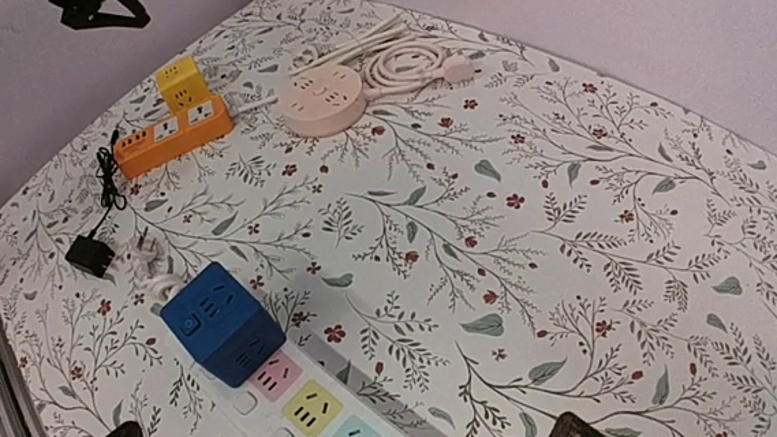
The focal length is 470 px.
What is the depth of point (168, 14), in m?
0.742
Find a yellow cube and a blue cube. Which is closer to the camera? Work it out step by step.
Yellow cube: pixel (183, 89), depth: about 57.9 cm
Blue cube: pixel (223, 325), depth: about 29.7 cm
Compare the depths: 29.7 < 57.9
Closer: blue cube
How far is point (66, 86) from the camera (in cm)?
66.6
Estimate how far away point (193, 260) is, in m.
0.455
